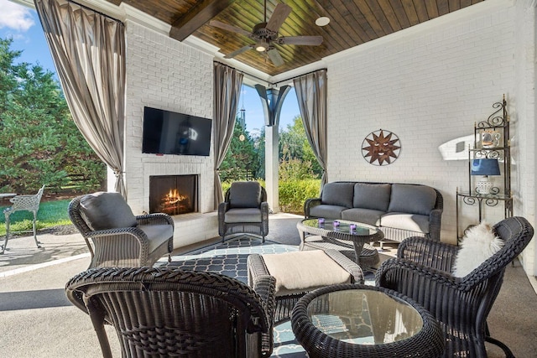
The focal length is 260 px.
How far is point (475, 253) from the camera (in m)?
1.45
